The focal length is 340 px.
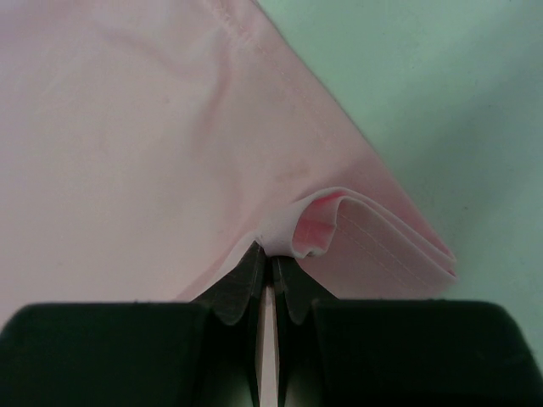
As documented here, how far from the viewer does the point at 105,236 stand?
7.59 inches

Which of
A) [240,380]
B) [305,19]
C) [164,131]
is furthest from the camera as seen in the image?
[164,131]

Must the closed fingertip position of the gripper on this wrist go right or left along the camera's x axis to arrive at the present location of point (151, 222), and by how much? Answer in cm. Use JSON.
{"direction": "left", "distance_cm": 6.3}

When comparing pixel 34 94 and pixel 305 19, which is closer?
pixel 305 19

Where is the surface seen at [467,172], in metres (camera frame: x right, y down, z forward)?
(0.093, -0.014, 0.155)

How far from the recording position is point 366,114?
0.162 meters

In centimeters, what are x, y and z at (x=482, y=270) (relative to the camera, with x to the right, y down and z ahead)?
(10.2, 3.2, 15.8)

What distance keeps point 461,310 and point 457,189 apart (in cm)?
14.3

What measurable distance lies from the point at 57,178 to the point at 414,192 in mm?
206

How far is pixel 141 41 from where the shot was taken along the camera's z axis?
0.597ft

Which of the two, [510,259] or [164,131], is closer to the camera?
[510,259]

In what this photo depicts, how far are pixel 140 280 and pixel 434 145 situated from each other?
172 millimetres

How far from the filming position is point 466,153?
15.4cm

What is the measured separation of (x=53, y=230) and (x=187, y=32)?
0.464 ft

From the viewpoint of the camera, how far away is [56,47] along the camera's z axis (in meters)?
0.194

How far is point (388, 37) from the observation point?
0.511 feet

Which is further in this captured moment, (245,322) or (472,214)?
(472,214)

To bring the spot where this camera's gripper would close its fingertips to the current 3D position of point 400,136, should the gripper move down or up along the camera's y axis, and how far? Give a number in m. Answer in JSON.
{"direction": "up", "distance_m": 0.050}

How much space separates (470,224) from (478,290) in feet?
0.107

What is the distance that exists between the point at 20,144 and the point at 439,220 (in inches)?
9.69

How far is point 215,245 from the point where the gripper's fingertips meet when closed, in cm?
3.7

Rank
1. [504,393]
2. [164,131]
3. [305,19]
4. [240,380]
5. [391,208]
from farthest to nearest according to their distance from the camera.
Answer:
[164,131], [305,19], [391,208], [240,380], [504,393]

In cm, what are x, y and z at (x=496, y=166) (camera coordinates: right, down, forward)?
(10.4, -1.6, 15.2)

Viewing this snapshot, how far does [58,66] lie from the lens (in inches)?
7.67

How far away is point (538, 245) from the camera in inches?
5.97

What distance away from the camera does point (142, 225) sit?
0.187 m

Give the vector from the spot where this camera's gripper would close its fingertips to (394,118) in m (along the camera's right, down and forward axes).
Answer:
(0.063, -0.059, 0.010)
